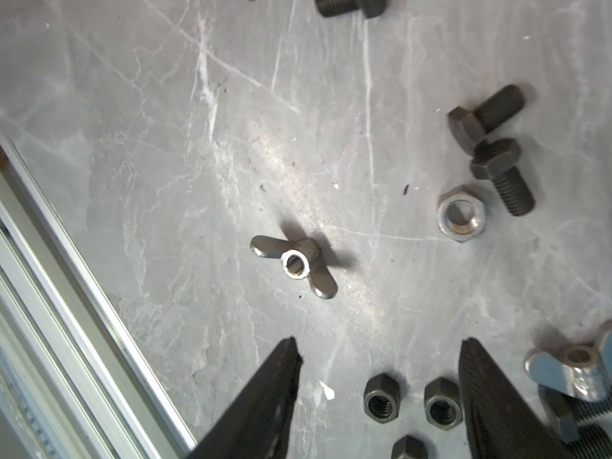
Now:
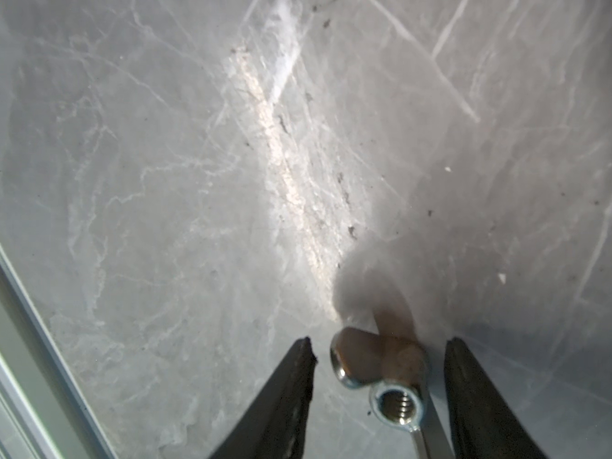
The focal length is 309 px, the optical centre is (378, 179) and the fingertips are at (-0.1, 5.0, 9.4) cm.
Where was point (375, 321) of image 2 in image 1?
[284, 234]
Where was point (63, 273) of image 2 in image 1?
[123, 269]
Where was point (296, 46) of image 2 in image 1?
[215, 104]
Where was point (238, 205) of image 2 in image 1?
[206, 193]
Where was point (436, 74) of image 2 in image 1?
[276, 97]
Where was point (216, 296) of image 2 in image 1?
[205, 252]
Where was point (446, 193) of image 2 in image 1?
[297, 151]
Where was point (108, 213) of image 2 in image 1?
[143, 222]
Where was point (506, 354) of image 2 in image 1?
[353, 229]
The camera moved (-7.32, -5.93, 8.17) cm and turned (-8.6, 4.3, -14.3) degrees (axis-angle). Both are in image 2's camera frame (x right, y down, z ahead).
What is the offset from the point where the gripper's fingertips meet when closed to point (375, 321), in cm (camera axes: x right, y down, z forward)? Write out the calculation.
Same point in image 1: (284, 234)
Lens distortion: small
With the camera's turn undone = (284, 234) rotated by (8.6, -4.3, 14.3) degrees = (254, 160)
Disparity in y = 160 - 321 = -161 px
Pixels from centre = 160 - 179 = -19 px
Depth = (focal length × move down - pixels from centre × move ahead) / disparity = (309 × (-5.93) - (-19) × 8.17) / (-161) = (-1832.37 - (-155.23)) / (-161) = -1677.14 / (-161) = 10.4 cm
Right of the camera ≈ -0.1 cm
Down from the camera ≈ 4.5 cm
From the fingertips = (right, down, depth) - fingertips = (-0.1, 4.5, 10.4) - (-0.1, 5.0, 9.4) = (0.0, -0.5, 1.0) cm
Between the fingers? maybe
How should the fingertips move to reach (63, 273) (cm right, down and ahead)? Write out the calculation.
Same point in image 1: (123, 269)
Lens distortion: small
With the camera's turn undone = (123, 269) rotated by (8.6, -4.3, 14.3) degrees = (77, 154)
Disparity in y = 154 - 273 = -119 px
Pixels from centre = 154 - 179 = -25 px
Depth = (focal length × move down - pixels from centre × move ahead) / disparity = (309 × (-5.93) - (-25) × 8.17) / (-119) = (-1832.37 - (-204.25)) / (-119) = -1628.12 / (-119) = 13.7 cm
Right of the camera ≈ -14.0 cm
Down from the camera ≈ 3.9 cm
From the fingertips = (right, down, depth) - fingertips = (-14.0, 3.9, 13.7) - (-0.1, 5.0, 9.4) = (-13.9, -1.1, 4.3) cm
Between the fingers? no
